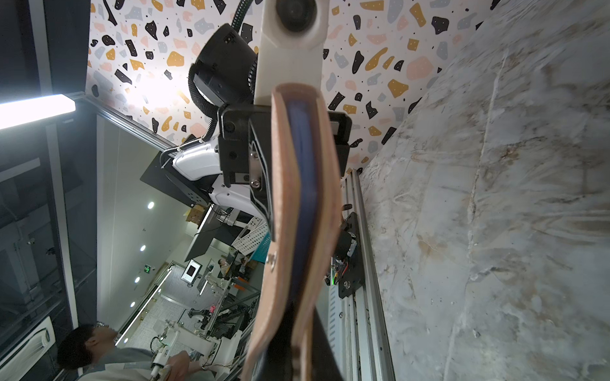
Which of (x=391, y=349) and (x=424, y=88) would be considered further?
(x=424, y=88)

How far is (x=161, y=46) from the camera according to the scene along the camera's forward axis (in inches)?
25.27

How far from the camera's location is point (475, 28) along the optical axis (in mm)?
524

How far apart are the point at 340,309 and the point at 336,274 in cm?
7.3

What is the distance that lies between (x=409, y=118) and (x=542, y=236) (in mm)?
410

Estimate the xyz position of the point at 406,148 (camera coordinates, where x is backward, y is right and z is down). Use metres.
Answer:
(-0.502, 0.230, -0.089)

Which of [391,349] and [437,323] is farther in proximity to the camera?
[391,349]

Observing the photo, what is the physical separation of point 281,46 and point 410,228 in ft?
1.085

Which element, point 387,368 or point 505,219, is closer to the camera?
point 505,219

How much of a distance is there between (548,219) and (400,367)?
212mm

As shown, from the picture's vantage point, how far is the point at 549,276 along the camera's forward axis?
18.8 centimetres

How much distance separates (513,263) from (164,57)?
2.926 feet

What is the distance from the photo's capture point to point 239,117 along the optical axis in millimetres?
142

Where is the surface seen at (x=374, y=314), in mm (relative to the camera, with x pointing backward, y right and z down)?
(-342, 107, 180)

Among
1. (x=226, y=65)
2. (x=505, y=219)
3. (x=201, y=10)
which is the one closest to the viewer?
(x=226, y=65)

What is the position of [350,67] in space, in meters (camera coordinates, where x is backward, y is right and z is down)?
(-0.603, 0.126, -0.316)

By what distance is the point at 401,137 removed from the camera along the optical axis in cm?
55.1

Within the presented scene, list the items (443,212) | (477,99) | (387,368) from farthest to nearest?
(477,99) > (443,212) > (387,368)

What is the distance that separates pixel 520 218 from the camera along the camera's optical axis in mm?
228

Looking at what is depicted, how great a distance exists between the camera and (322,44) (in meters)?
0.122

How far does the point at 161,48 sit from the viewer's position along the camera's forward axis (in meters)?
0.645

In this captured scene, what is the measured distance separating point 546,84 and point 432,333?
310 millimetres

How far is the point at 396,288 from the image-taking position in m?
0.328
